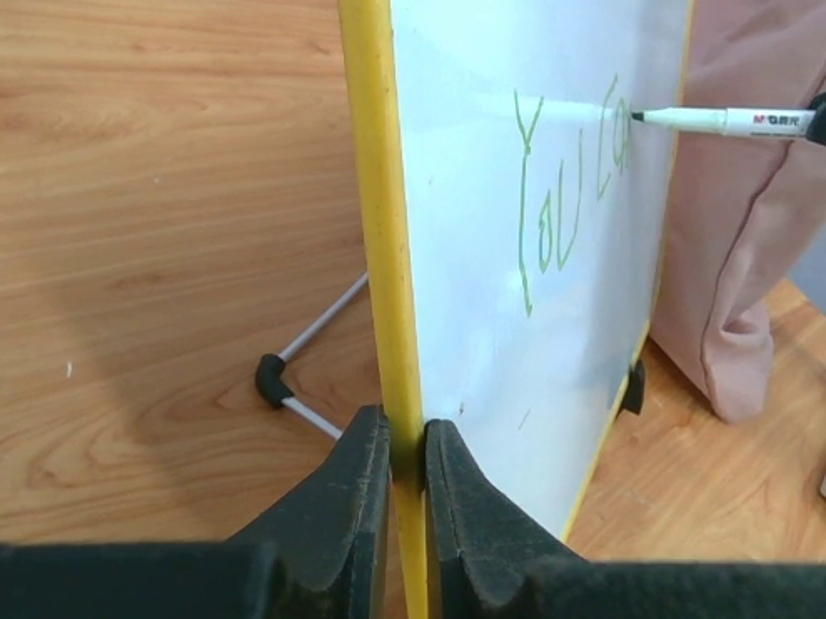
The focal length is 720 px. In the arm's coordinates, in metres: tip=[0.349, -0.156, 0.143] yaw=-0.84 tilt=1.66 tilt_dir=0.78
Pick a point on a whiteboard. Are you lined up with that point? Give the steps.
Whiteboard: at (538, 17)
Spot straight below the gripper: (408, 430)
Offset right in the image ≈ -0.002 m
Offset up in the image ≈ 0.068 m
Image right, in the arm's axes = (cos(yaw), sin(yaw)) = (cos(-0.84), sin(-0.84)) = (0.667, -0.745)
Image up, in the arm's axes = (-sin(yaw), cos(yaw)) = (0.745, 0.667)
Move = offset right × image right + offset up × image up = -0.002 × (0.667, -0.745) + 0.068 × (0.745, 0.667) = (0.049, 0.047) m
Target = tip + move = (0.349, -0.156) + (0.049, 0.047) = (0.398, -0.109) m
Distance to move = √(0.049² + 0.047²) = 0.068 m
Lined up (within 0.02 m)? 0.068 ≥ 0.02, so no
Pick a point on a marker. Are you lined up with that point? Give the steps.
Marker: at (770, 124)
Spot straight below the gripper: (408, 430)
Offset right in the image ≈ 0.117 m
Offset up in the image ≈ 0.148 m
Image right, in the arm's axes = (cos(yaw), sin(yaw)) = (cos(-0.84), sin(-0.84)) = (0.667, -0.745)
Image up, in the arm's axes = (-sin(yaw), cos(yaw)) = (0.745, 0.667)
Move = offset right × image right + offset up × image up = 0.117 × (0.667, -0.745) + 0.148 × (0.745, 0.667) = (0.188, 0.012) m
Target = tip + move = (0.349, -0.156) + (0.188, 0.012) = (0.537, -0.144) m
Distance to move = √(0.188² + 0.012²) = 0.188 m
Lined up (within 0.02 m)? 0.188 ≥ 0.02, so no
